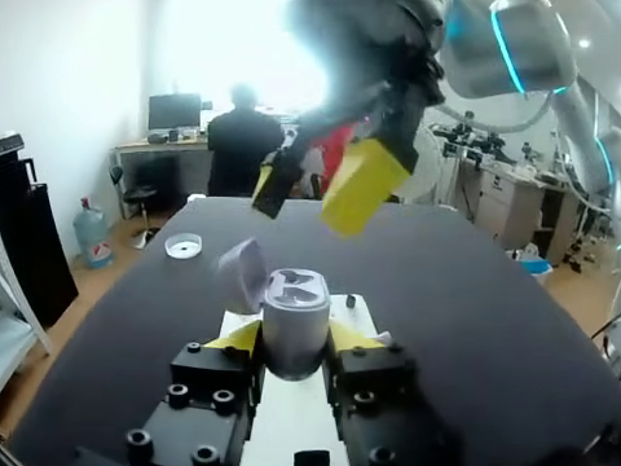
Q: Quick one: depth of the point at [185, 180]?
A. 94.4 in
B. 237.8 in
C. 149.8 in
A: A
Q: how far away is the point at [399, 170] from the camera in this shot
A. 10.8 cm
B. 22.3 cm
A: A
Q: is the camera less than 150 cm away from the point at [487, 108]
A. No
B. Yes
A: A
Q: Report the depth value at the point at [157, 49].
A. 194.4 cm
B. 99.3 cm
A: A
